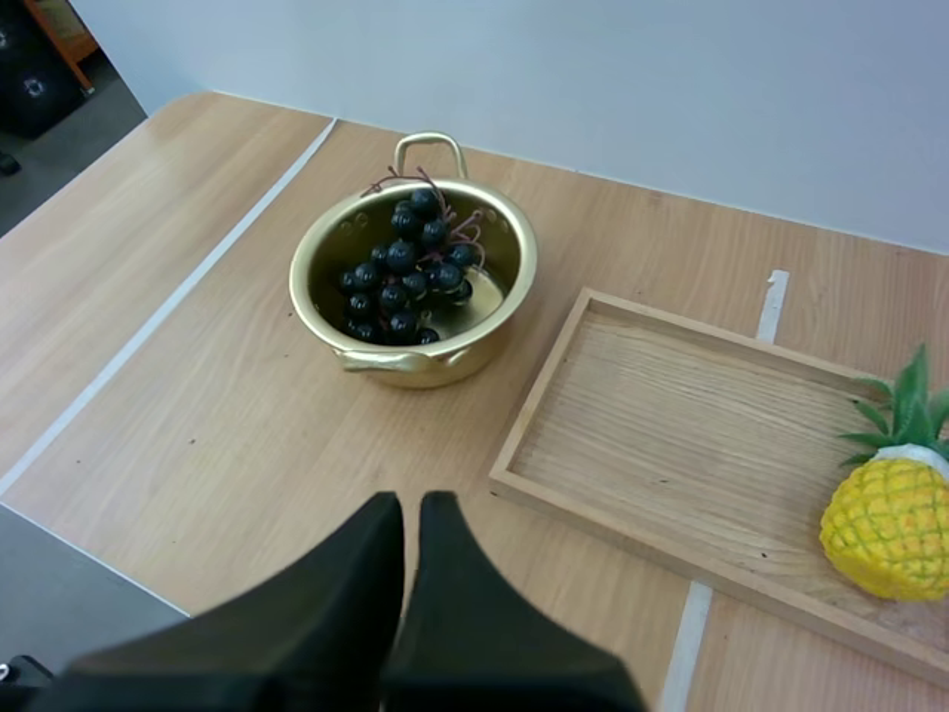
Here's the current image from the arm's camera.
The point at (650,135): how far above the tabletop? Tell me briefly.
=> The point at (650,135) is 5.1 cm above the tabletop.
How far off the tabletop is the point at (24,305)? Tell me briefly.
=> The point at (24,305) is 0.0 cm above the tabletop.
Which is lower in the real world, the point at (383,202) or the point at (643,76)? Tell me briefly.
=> Of the point at (383,202) and the point at (643,76), the point at (383,202) is lower.
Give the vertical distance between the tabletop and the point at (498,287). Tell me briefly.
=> Measured up from the tabletop, the point at (498,287) is at 2.2 cm.
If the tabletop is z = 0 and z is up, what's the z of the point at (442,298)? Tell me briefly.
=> The point at (442,298) is 3.3 cm above the tabletop.
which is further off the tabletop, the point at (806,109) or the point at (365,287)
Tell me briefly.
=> Of the point at (806,109) and the point at (365,287), the point at (806,109) is higher.
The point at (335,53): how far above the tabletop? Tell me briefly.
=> The point at (335,53) is 7.3 cm above the tabletop.
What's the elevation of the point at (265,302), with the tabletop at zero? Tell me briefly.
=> Relative to the tabletop, the height of the point at (265,302) is 0.0 cm.
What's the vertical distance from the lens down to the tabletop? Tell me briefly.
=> The lens's height over the tabletop is 34.5 cm.
